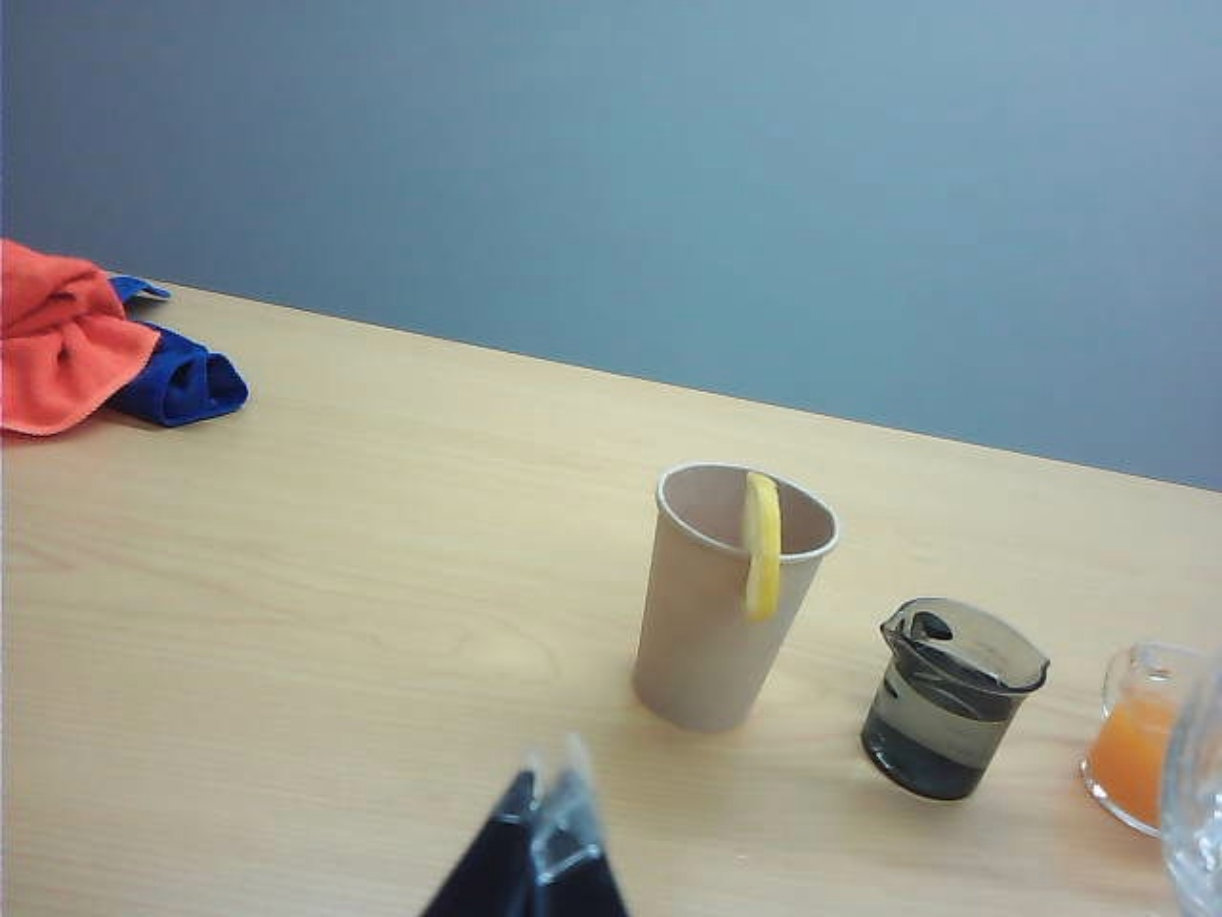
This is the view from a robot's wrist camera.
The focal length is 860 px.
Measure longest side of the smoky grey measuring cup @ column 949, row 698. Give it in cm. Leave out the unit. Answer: 8
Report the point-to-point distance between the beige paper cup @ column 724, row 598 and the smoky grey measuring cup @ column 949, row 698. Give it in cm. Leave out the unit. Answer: 10
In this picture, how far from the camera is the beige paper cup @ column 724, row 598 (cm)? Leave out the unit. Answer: 32
